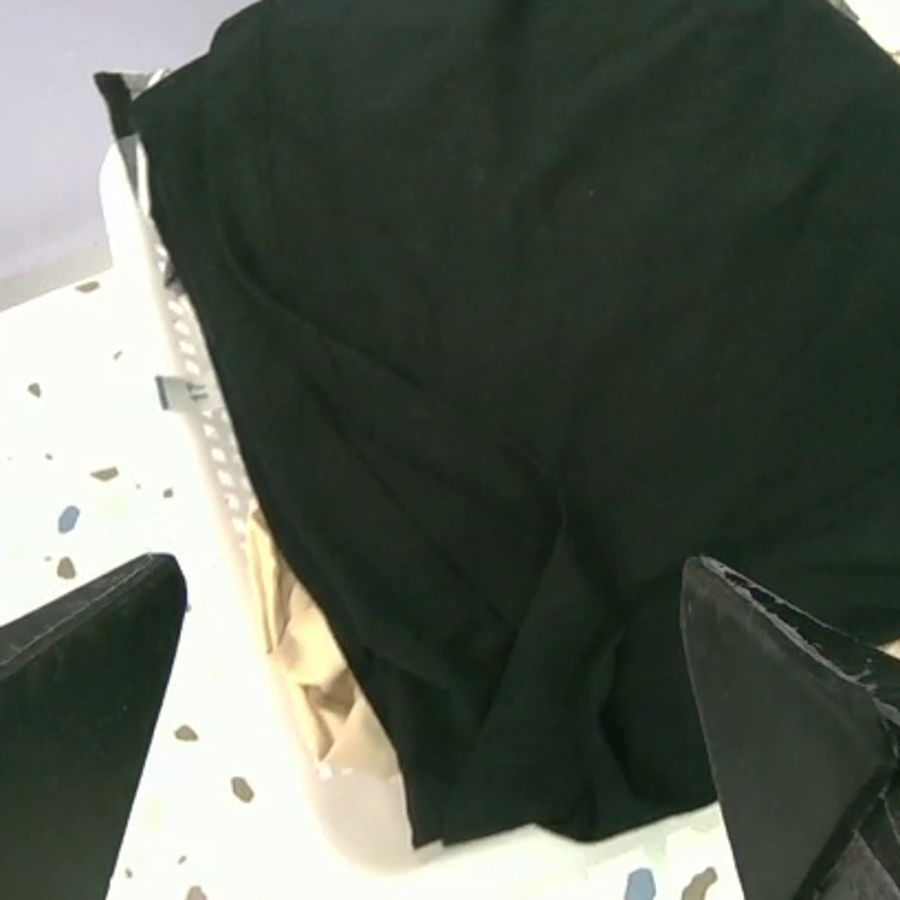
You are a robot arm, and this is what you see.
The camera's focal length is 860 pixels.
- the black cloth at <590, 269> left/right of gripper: Right.
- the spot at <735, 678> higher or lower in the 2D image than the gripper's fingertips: Lower.
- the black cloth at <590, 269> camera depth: 25.6cm.
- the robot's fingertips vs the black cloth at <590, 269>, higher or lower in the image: Lower.
